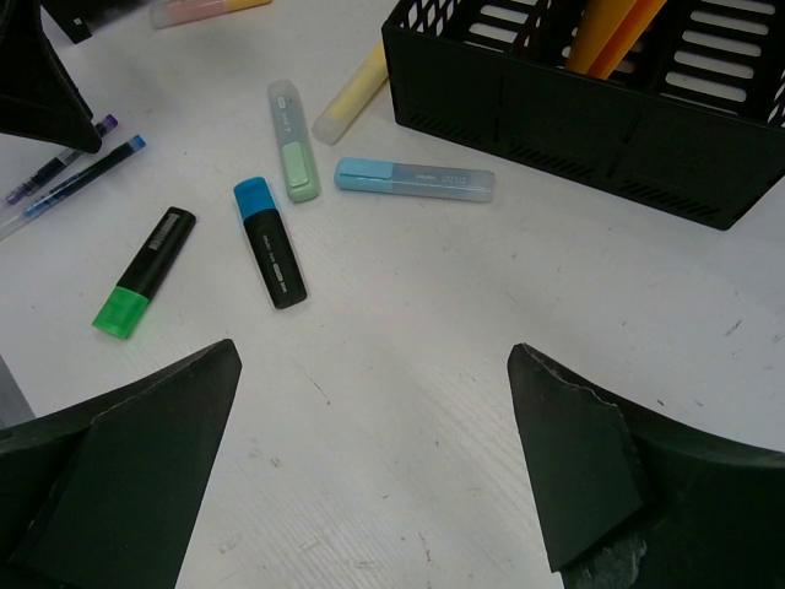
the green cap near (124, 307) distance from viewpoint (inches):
13.1
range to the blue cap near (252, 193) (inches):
14.0
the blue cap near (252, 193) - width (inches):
1.0
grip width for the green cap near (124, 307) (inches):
1.0
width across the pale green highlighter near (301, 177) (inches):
0.9
